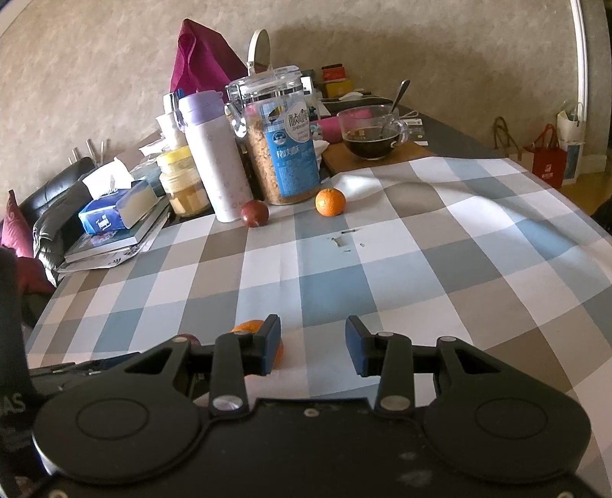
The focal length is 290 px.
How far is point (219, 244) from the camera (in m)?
0.367
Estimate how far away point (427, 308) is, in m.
0.223
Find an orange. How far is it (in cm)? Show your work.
Position in the image: (330, 201)
Edges: (315, 202), (345, 202)
Apparent size = 345 - 315 = 30 px
Physical size ≈ 3.8 cm
Distance = focal length · physical size / apparent size = 290 · 3.8 / 30 = 36.7 cm
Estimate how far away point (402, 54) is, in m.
1.196
